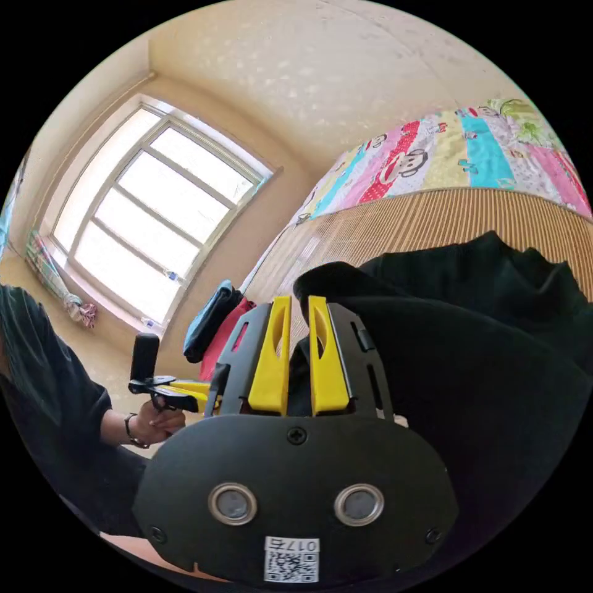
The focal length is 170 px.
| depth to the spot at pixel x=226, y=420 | 1.9 inches |
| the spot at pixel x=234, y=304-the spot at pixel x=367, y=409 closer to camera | The spot at pixel x=367, y=409 |
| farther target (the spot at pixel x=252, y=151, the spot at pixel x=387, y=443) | The spot at pixel x=252, y=151 |
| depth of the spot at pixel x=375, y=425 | 1.8 inches |
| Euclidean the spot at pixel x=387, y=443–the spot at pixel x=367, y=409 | 0.7 inches |
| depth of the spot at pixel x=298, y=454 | 1.6 inches |
